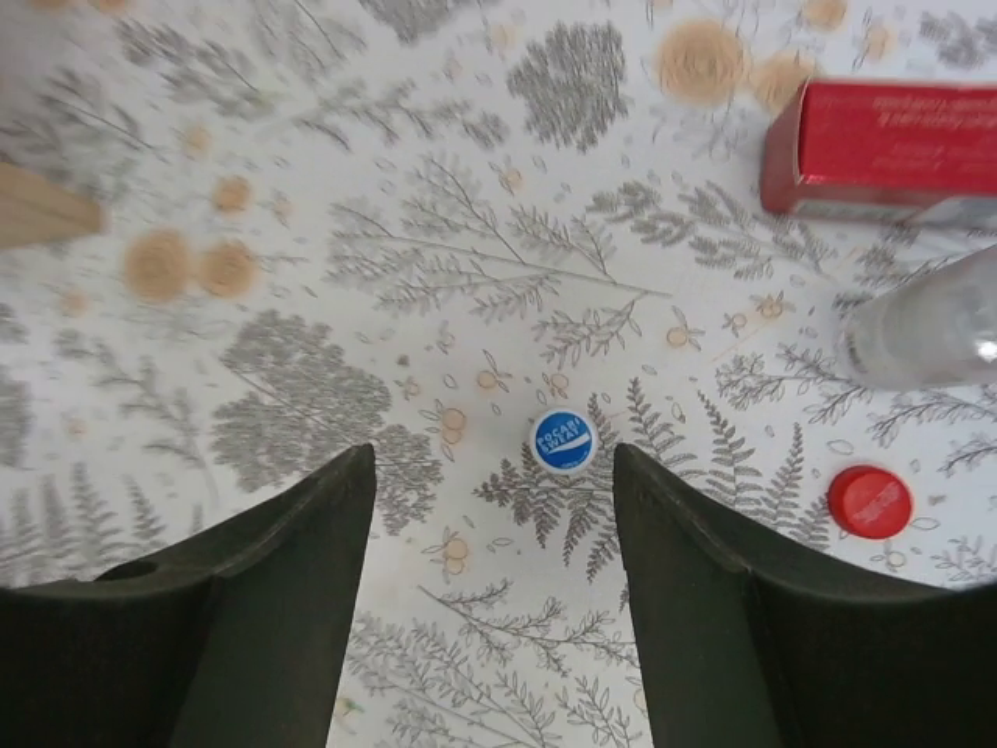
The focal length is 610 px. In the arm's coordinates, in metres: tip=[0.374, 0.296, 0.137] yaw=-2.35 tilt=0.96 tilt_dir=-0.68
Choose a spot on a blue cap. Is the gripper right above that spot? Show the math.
Blue cap: at (563, 440)
Where the gripper would land: (535, 446)
Gap right in the picture ≈ 0.011 m
Gap up in the picture ≈ 0.003 m
Picture right, in the arm's axes = (cos(yaw), sin(yaw)) = (cos(-2.35), sin(-2.35)) = (-0.703, -0.711)
Picture up, in the arm's axes = (-sin(yaw), cos(yaw)) = (0.711, -0.703)
Move = gap right × picture right + gap up × picture up = 0.011 × (-0.703, -0.711) + 0.003 × (0.711, -0.703) = (-0.006, -0.010) m
Target = tip + move = (0.374, 0.296) + (-0.006, -0.010) = (0.368, 0.286) m
Distance to move = √((-0.006)² + (-0.010)²) = 0.012 m
Lined up (within 0.02 m)? 0.012 < 0.02, so yes
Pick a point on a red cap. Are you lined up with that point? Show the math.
Red cap: at (868, 502)
Where the gripper would land: (535, 446)
Gap right in the picture ≈ 0.135 m
Gap up in the picture ≈ -0.021 m
Picture right, in the arm's axes = (cos(yaw), sin(yaw)) = (cos(-2.35), sin(-2.35)) = (-0.703, -0.711)
Picture up, in the arm's axes = (-sin(yaw), cos(yaw)) = (0.711, -0.703)
Move = gap right × picture right + gap up × picture up = 0.135 × (-0.703, -0.711) + (-0.021) × (0.711, -0.703) = (-0.110, -0.081) m
Target = tip + move = (0.374, 0.296) + (-0.110, -0.081) = (0.264, 0.215) m
Distance to move = √((-0.110)² + (-0.081)²) = 0.137 m
Lined up (within 0.02 m)? 0.137 ≥ 0.02, so no
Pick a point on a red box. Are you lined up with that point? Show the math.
Red box: at (896, 141)
Where the gripper would land: (535, 446)
Gap right in the picture ≈ 0.135 m
Gap up in the picture ≈ 0.112 m
Picture right, in the arm's axes = (cos(yaw), sin(yaw)) = (cos(-2.35), sin(-2.35)) = (-0.703, -0.711)
Picture up, in the arm's axes = (-sin(yaw), cos(yaw)) = (0.711, -0.703)
Move = gap right × picture right + gap up × picture up = 0.135 × (-0.703, -0.711) + 0.112 × (0.711, -0.703) = (-0.015, -0.175) m
Target = tip + move = (0.374, 0.296) + (-0.015, -0.175) = (0.359, 0.121) m
Distance to move = √((-0.015)² + (-0.175)²) = 0.176 m
Lined up (within 0.02 m)? 0.176 ≥ 0.02, so no
